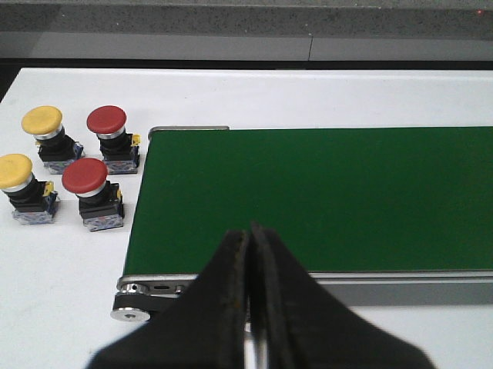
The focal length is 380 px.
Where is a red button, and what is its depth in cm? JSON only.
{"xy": [106, 119], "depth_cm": 37.3}
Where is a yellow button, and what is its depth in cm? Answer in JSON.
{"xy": [43, 119], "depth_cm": 37.2}
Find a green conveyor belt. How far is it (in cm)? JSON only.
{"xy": [368, 199], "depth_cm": 32.3}
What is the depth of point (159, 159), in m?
0.351
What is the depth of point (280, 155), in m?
0.355
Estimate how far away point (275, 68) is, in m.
0.545
